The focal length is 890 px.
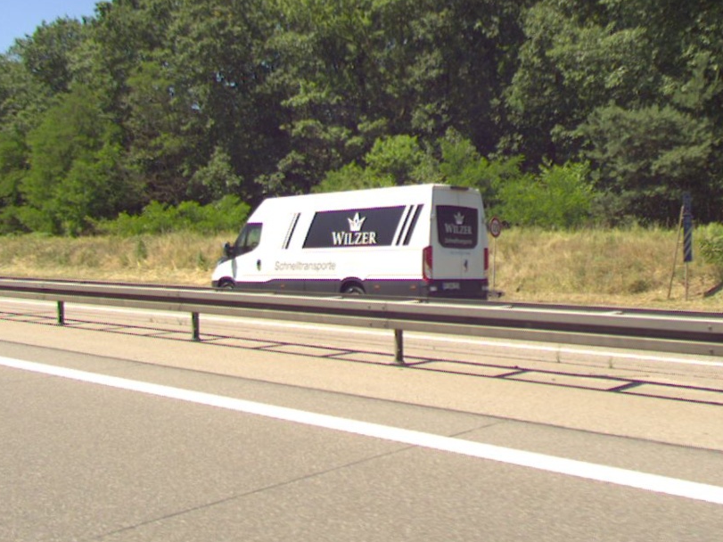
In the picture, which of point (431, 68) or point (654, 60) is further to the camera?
point (431, 68)

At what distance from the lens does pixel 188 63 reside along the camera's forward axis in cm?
6333

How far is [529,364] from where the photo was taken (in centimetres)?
1061

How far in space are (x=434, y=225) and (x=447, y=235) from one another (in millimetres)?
349

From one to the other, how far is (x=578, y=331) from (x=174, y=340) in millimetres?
7187

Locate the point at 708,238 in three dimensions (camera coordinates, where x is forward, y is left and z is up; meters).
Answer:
(30.41, -12.03, 1.10)

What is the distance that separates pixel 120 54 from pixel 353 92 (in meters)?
23.3

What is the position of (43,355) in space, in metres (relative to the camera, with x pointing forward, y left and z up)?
(11.84, 4.14, -1.06)

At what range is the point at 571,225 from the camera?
1540cm

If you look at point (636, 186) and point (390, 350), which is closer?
point (390, 350)

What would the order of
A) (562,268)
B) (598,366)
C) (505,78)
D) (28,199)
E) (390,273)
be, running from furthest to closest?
(28,199)
(505,78)
(390,273)
(562,268)
(598,366)

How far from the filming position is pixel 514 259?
15.1 metres

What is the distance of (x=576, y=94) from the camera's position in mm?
49407

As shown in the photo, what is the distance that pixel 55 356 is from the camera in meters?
11.7

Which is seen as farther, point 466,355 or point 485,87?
point 485,87

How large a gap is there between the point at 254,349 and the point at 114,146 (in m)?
63.0

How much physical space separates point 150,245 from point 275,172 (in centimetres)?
1276

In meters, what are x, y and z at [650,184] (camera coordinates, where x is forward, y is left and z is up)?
(38.42, -12.68, 3.72)

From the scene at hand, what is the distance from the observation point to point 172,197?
2843 inches

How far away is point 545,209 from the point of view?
1480 cm

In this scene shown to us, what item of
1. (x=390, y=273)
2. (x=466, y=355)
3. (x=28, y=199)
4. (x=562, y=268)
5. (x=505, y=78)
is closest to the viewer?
(x=466, y=355)

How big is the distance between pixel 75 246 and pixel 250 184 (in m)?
12.6

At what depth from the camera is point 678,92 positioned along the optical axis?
133 feet
